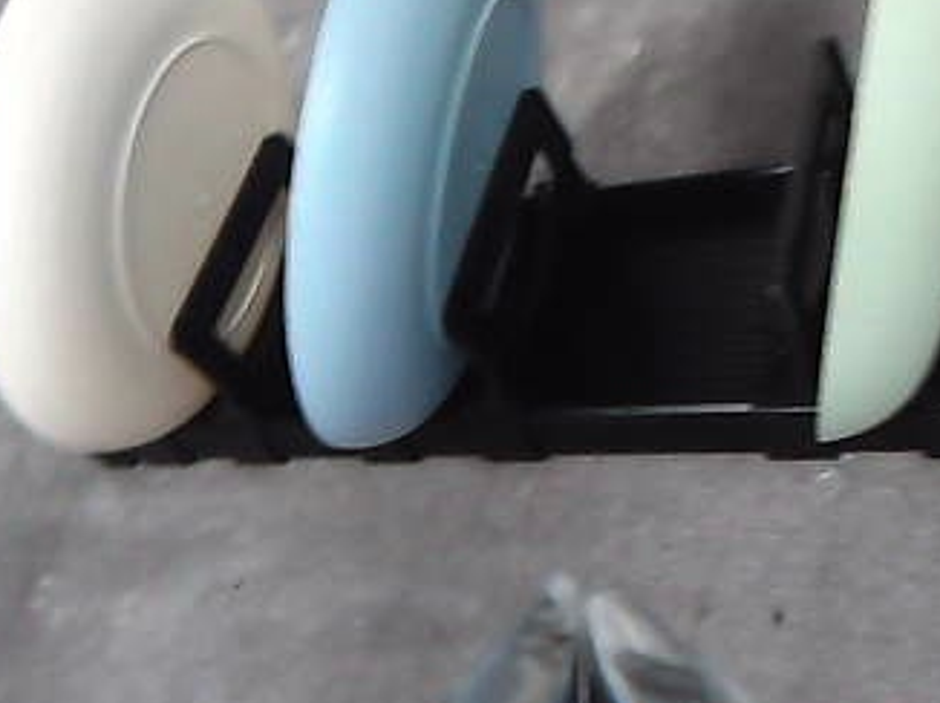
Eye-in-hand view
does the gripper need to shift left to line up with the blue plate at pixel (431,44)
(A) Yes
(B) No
(A)
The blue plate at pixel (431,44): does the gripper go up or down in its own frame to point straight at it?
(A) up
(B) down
(A)
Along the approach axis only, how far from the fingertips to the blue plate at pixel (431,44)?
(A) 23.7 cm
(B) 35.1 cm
(A)
